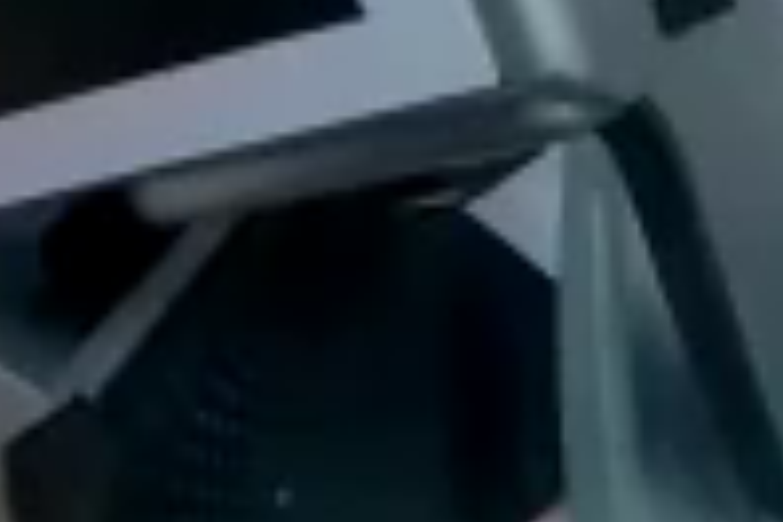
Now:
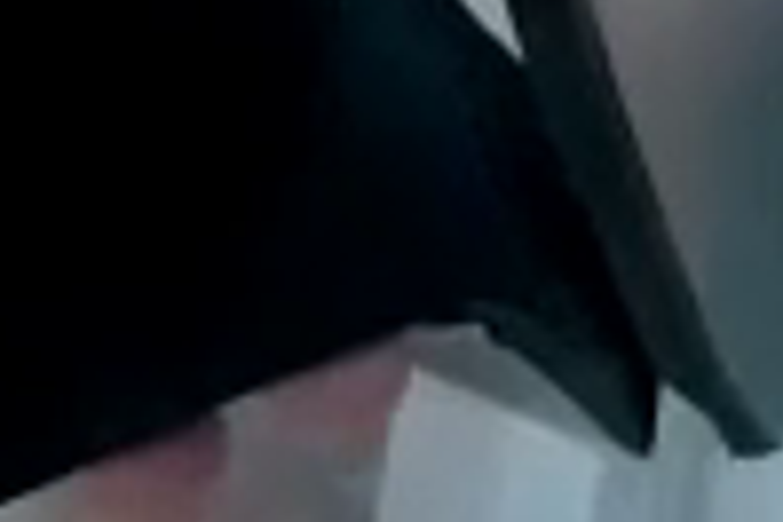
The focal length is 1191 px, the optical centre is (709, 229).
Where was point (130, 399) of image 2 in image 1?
moved
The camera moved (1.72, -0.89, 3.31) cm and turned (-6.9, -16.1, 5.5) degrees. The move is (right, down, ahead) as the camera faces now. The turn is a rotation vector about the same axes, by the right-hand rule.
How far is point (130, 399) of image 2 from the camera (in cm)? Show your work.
In image 1: it moved, so can't triangulate
Depth by eye ≈ 10.2 cm
